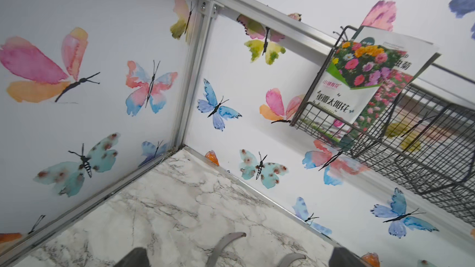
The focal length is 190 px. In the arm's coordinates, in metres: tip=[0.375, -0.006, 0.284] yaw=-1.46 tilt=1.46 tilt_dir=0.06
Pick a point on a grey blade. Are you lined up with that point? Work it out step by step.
Grey blade: at (228, 238)
Where the gripper would land if lowered straight down: below the picture
Offset right in the picture ~ 0.091 m
Offset up in the picture ~ 0.187 m
Picture right, in the arm's axes = (cos(yaw), sin(yaw)) = (cos(-1.46), sin(-1.46)) = (0.111, -0.994)
Picture up, in the arm's axes = (-sin(yaw), cos(yaw)) = (0.994, 0.111)
Move = offset right * picture right + offset up * picture up = 0.091 * (0.111, -0.994) + 0.187 * (0.994, 0.111) = (0.196, -0.070) m
Goal = tip + move = (0.375, -0.006) + (0.196, -0.070) = (0.571, -0.076) m
Distance to move = sqrt(0.196**2 + (-0.070)**2) = 0.208 m
Lined up (within 0.02 m)? 0.208 >= 0.02, so no
